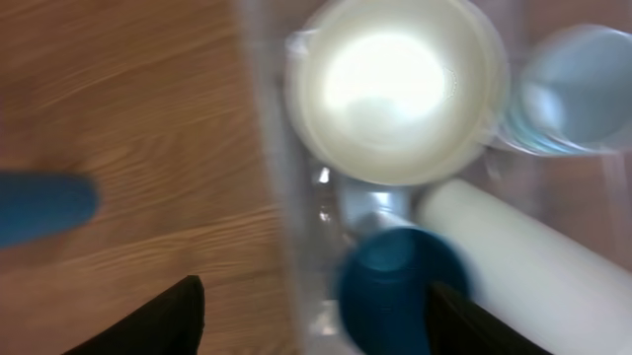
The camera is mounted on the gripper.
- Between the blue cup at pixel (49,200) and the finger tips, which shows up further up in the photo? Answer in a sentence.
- In the photo, the blue cup at pixel (49,200) appears further up.
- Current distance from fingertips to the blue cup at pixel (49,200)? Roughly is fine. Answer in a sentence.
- The fingertips are 37 centimeters from the blue cup at pixel (49,200).
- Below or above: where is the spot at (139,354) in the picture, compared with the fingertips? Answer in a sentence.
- The spot at (139,354) appears below the fingertips in the picture.
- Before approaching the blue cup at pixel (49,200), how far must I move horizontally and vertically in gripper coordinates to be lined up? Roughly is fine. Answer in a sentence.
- The sideways and vertical offset from the gripper's axis to the blue cup at pixel (49,200) is 28 centimeters left and 10 centimeters down.
